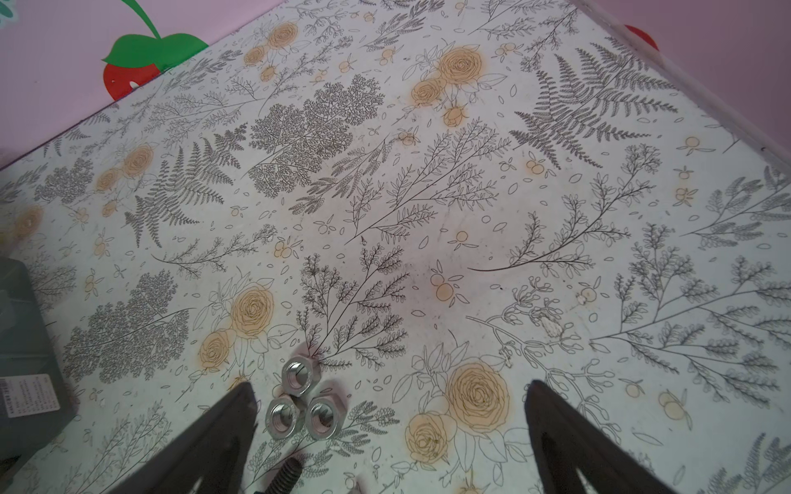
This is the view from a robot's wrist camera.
**Question:** the move, not forward, that aims the claw at the floral table cover at <421, 192>?
A. 0.024 m left / 0.018 m up
B. 0.024 m right / 0.018 m up
**Answer:** B

**Question:** Am I to the right of the silver nut at <325, 415>, meaning I should slide left?
A. Yes
B. No
**Answer:** A

**Question:** wrist cam says up or down from the gripper's centerline for the silver nut at <325, 415>?
A. down
B. up
**Answer:** A

**Question:** Tell me the distance between the camera and the floral table cover at <421, 192>.
A. 0.341 m
B. 0.235 m
**Answer:** B

